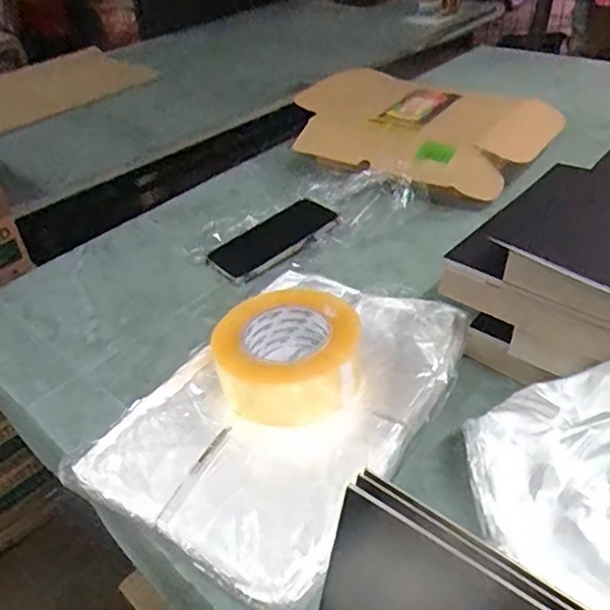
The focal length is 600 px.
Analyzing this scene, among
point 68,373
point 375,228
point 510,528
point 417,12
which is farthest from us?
point 417,12

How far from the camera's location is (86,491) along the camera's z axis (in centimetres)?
50.1

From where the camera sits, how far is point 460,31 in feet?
7.58

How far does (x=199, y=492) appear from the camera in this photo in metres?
0.47

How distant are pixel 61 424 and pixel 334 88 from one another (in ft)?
2.17

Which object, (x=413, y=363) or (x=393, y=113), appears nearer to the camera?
(x=413, y=363)

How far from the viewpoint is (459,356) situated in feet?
1.88

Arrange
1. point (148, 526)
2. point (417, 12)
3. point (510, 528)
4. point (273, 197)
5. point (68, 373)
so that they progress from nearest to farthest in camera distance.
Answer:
1. point (510, 528)
2. point (148, 526)
3. point (68, 373)
4. point (273, 197)
5. point (417, 12)

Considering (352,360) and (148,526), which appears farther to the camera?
(352,360)

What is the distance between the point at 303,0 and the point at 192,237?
1.83 meters

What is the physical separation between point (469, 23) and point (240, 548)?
2383 millimetres

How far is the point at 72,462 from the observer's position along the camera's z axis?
0.52m

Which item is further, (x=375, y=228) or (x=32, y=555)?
(x=32, y=555)

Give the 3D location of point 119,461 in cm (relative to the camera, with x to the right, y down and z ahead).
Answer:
(-15.7, 13.2, 51.0)

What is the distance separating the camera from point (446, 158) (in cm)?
79.3

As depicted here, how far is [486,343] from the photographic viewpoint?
0.58 metres

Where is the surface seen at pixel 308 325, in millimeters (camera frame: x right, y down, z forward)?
(3, 20, 585)

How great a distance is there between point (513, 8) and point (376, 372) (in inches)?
95.00

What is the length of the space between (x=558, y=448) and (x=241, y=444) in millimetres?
247

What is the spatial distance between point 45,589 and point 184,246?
108.5 cm

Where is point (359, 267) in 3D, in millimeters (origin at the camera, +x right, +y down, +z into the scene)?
(67, -46, 743)

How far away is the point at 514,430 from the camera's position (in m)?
0.45

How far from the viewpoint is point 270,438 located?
0.51m
